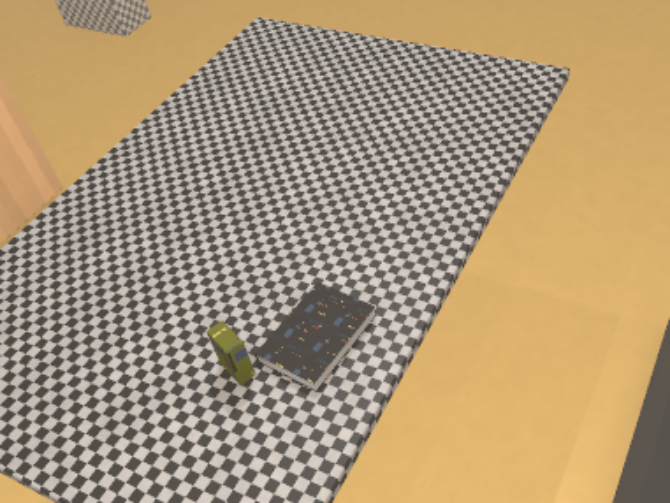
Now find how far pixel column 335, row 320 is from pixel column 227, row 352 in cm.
around 19 cm
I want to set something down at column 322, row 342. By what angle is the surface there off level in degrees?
around 0 deg
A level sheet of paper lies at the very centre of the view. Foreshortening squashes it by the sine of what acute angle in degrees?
around 45 deg
